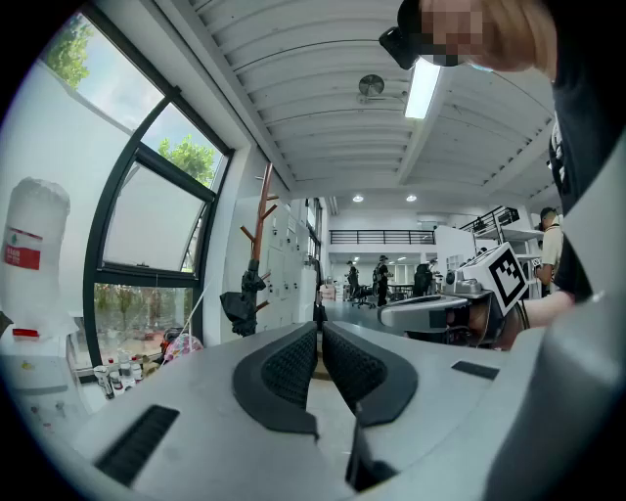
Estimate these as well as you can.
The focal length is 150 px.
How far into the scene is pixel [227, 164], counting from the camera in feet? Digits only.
4.5

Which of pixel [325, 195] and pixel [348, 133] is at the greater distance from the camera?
pixel [325, 195]

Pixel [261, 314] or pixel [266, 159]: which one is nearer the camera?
pixel [261, 314]

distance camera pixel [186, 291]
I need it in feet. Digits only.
3.7

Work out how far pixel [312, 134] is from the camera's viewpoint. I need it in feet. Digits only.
5.2

